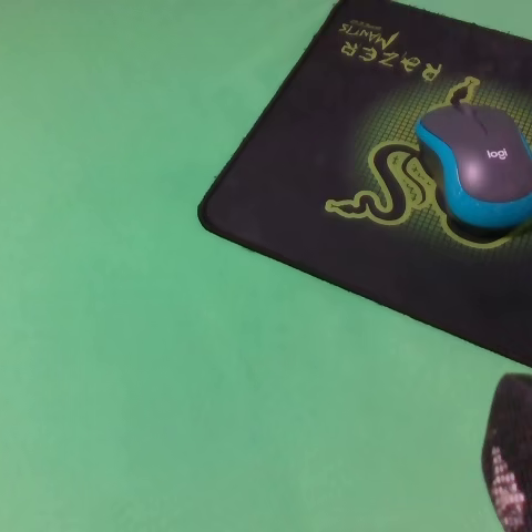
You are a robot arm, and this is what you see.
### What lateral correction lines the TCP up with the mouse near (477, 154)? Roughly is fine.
right 17 centimetres

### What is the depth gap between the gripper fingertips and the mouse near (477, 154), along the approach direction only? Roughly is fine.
28 centimetres

